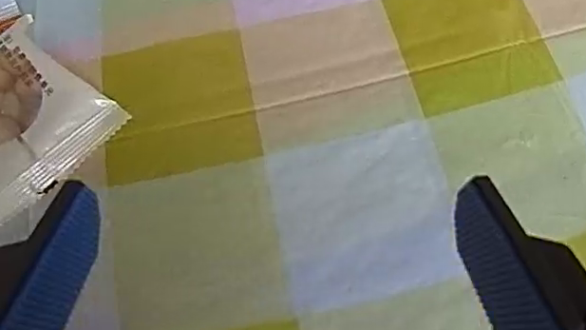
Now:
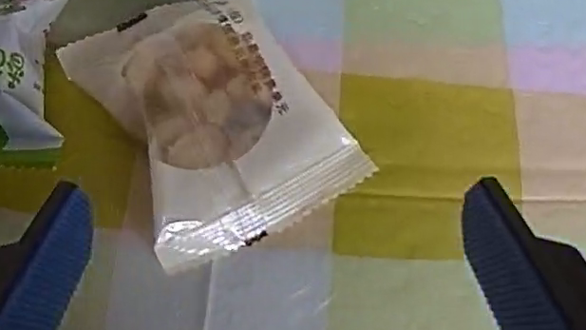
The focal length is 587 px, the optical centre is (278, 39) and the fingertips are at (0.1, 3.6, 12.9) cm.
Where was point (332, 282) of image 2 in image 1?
[112, 207]
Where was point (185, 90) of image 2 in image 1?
out of view
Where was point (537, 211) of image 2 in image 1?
[270, 114]
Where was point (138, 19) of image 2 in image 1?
out of view
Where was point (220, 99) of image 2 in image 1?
[11, 98]
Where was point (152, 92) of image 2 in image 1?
out of view
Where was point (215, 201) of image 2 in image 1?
[11, 165]
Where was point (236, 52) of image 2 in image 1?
[11, 63]
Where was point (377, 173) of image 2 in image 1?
[131, 119]
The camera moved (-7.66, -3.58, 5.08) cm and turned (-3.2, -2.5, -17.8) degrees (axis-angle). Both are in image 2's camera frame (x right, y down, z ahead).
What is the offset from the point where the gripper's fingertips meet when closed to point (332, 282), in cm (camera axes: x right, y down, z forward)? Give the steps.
Match in image 1: (112, 207)
Lens distortion: too large to triangulate
Depth ≈ 14.4 cm
Right of the camera ≈ 1.4 cm
Down from the camera ≈ 6.4 cm
Offset = (right, down, depth) − fingertips = (1.4, 6.4, 14.4) − (0.1, 3.6, 12.9) = (1.3, 2.8, 1.5) cm
Between the fingers? no
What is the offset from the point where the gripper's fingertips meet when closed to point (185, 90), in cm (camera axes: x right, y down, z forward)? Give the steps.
Match in image 1: out of view, so can't triangulate
Depth ≈ 15.2 cm
Right of the camera = (x − centre x) × depth ÷ focal length = (185 − 278) × 15.2 ÷ 587 = -2.4 cm
Down from the camera = (y − centre y) × depth ÷ focal length = (90 − 39) × 15.2 ÷ 587 = 1.3 cm
Offset = (right, down, depth) − fingertips = (-2.4, 1.3, 15.2) − (0.1, 3.6, 12.9) = (-2.5, -2.3, 2.3) cm
Between the fingers? no
